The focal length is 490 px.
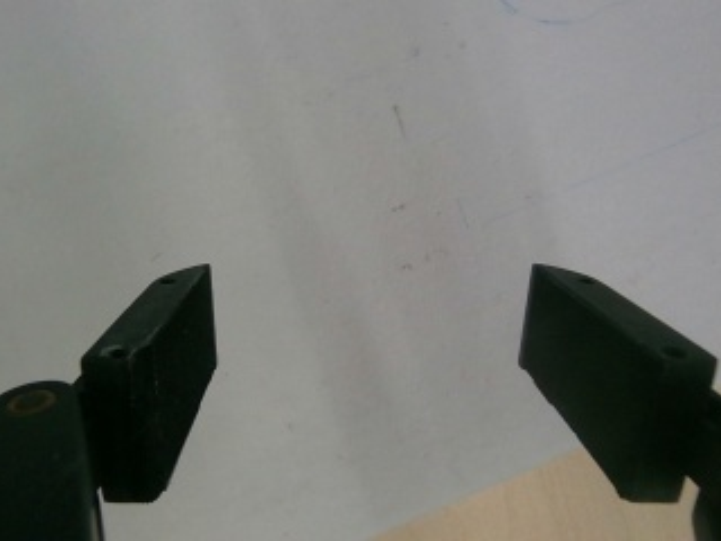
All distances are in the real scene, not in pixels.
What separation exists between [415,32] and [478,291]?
122mm

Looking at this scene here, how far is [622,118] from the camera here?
0.791ft

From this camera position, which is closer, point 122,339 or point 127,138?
point 122,339

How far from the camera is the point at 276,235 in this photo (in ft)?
0.717

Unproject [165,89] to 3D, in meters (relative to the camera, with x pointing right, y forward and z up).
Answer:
(-0.085, 0.206, 0.079)

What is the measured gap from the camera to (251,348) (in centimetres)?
22.0

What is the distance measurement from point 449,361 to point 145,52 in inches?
7.67

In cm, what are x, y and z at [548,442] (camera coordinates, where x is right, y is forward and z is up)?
(9.2, 24.7, -8.5)

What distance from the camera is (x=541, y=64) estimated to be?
0.233m

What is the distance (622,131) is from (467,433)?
0.162 m

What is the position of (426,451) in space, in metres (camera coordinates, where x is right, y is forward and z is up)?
(0.031, 0.238, -0.087)

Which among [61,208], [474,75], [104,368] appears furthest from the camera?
[474,75]

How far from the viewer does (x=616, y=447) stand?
0.259 feet

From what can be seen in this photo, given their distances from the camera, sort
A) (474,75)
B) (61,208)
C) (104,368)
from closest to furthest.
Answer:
1. (104,368)
2. (61,208)
3. (474,75)

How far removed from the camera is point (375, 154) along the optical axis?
0.223 metres

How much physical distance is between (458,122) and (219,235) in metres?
0.120

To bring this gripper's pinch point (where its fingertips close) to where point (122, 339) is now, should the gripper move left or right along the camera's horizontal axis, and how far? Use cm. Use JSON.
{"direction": "left", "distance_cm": 3.5}

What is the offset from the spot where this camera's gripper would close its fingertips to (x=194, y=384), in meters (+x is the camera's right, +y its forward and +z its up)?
(-0.030, -0.025, -0.014)

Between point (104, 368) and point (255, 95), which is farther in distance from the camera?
point (255, 95)

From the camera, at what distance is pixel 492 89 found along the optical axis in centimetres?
23.0

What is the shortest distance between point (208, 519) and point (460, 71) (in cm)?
23.8

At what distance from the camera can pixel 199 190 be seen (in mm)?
212

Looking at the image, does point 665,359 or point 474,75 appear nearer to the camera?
point 665,359

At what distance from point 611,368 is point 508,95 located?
18.2 centimetres

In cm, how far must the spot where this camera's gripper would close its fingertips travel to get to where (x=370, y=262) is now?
11.4

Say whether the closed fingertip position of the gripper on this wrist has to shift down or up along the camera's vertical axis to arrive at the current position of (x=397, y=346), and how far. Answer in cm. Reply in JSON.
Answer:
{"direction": "down", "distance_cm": 2.9}

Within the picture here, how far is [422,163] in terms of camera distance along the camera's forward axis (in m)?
0.227
